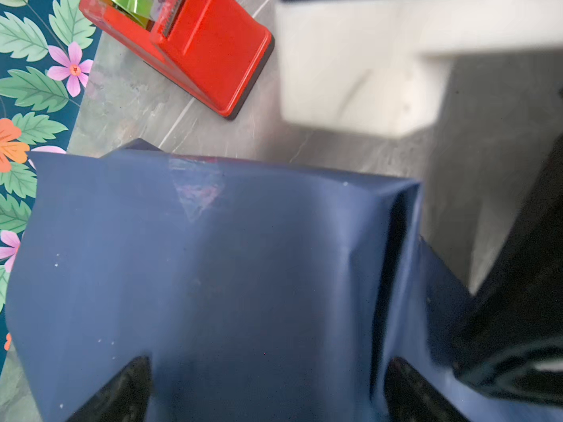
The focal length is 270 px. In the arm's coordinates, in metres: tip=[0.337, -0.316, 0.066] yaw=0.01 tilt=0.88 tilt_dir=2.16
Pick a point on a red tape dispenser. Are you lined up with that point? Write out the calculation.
Red tape dispenser: pixel (178, 21)
Spot straight below the gripper: (327, 347)
Gap right in the picture: about -0.047 m
Gap up in the picture: about 0.159 m
Picture right, in the arm's axes = (cos(yaw), sin(yaw)) = (cos(0.01), sin(0.01)) = (1.000, 0.010)
Picture up, in the arm's axes = (-sin(yaw), cos(yaw)) = (-0.010, 1.000)
Move = gap right * picture right + gap up * picture up = -0.047 * (1.000, 0.010) + 0.159 * (-0.010, 1.000) = (-0.049, 0.159) m
Target = tip + move = (0.337, -0.316) + (-0.049, 0.159) = (0.288, -0.157) m
Distance to move = sqrt((-0.049)^2 + 0.159^2) = 0.166 m
Lined up (within 0.02 m)? 0.166 >= 0.02, so no
